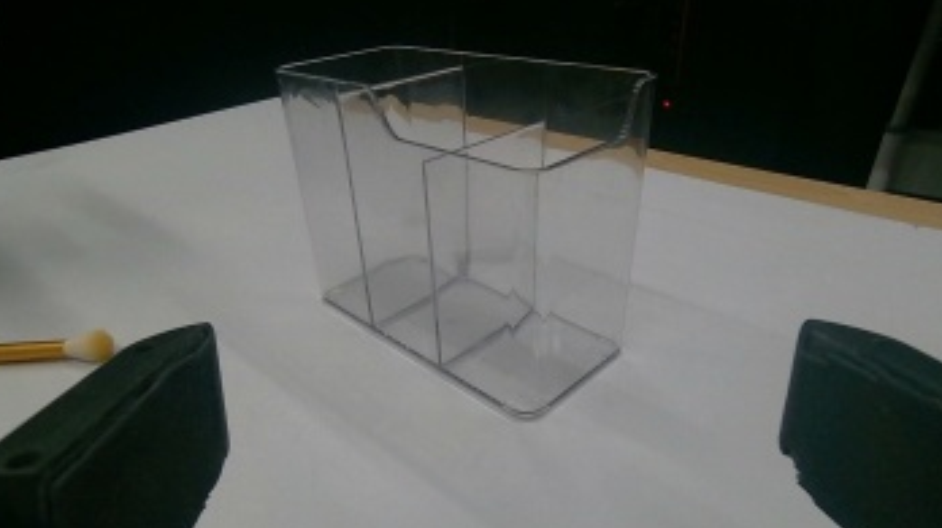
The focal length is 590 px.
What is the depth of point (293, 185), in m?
0.411
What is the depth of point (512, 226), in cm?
16.2
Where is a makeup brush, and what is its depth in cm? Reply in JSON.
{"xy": [87, 347], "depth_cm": 23.4}
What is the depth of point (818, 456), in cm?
7.6
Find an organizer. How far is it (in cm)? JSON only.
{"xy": [518, 272], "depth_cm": 16.8}
